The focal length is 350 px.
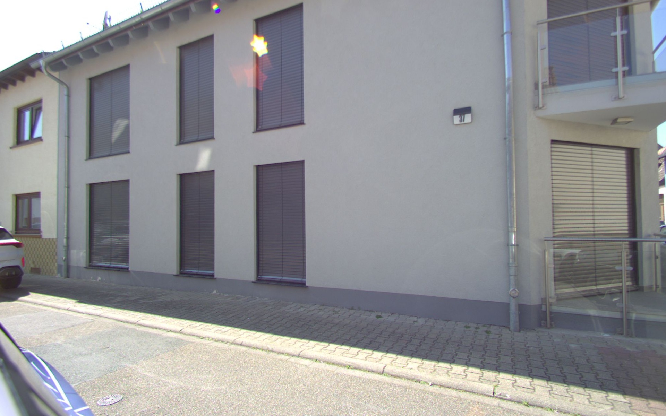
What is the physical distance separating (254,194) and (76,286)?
5508 millimetres

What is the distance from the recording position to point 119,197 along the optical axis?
353 inches

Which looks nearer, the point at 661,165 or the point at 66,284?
the point at 661,165

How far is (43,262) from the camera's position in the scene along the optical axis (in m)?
10.5

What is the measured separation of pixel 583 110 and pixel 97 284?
10.6 meters

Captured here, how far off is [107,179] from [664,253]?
38.1 ft

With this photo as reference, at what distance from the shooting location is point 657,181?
5.53 meters

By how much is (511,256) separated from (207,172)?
5989 mm

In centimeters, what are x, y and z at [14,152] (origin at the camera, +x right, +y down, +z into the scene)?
(-1045, -178, 1156)

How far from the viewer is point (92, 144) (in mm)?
9555

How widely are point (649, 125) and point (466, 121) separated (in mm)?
3066

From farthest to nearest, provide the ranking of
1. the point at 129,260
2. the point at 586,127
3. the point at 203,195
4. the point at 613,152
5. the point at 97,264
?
the point at 97,264 > the point at 129,260 > the point at 203,195 > the point at 613,152 > the point at 586,127

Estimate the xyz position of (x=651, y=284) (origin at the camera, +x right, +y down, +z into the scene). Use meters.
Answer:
(5.02, 1.18, 5.37)

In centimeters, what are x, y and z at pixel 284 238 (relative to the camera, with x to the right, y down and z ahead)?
(-81, 58, 652)

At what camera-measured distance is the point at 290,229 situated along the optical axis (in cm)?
647

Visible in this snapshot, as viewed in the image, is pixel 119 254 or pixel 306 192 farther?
pixel 119 254

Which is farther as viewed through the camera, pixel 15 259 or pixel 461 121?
pixel 15 259

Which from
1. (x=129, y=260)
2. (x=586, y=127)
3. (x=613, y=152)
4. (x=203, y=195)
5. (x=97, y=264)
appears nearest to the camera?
(x=586, y=127)

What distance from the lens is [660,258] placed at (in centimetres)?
544

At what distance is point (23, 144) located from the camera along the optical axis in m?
11.2

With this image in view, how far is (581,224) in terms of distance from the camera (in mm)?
5097

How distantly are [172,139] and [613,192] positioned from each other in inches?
334

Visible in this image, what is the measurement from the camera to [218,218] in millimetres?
7167
